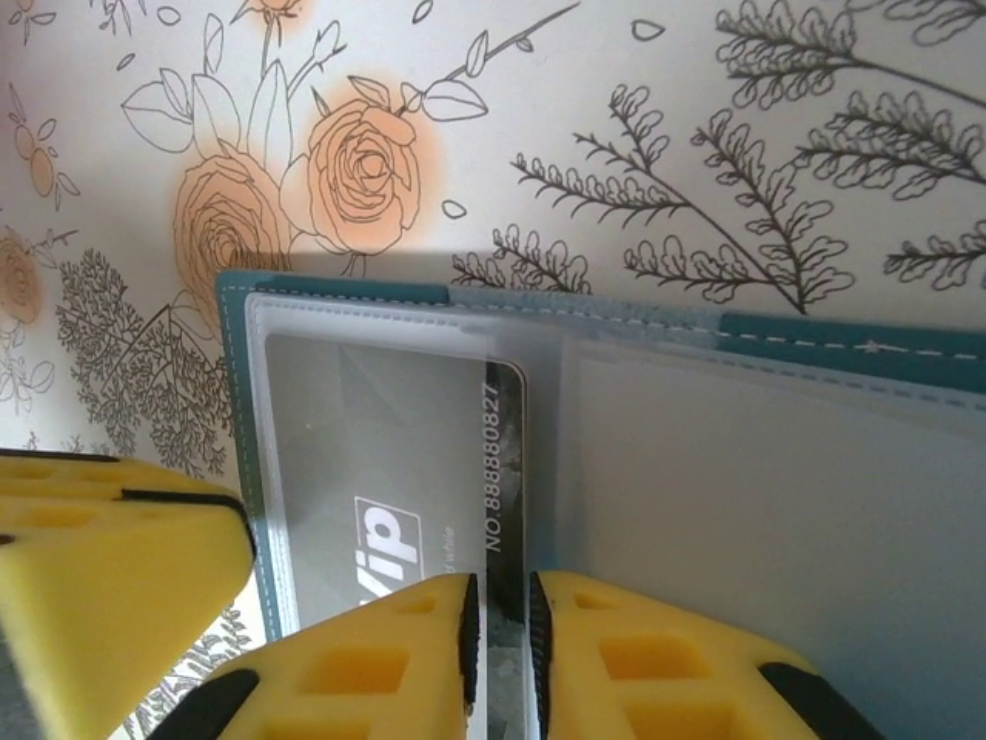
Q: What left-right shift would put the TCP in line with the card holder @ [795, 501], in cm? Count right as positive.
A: 3.5
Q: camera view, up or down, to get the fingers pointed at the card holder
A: up
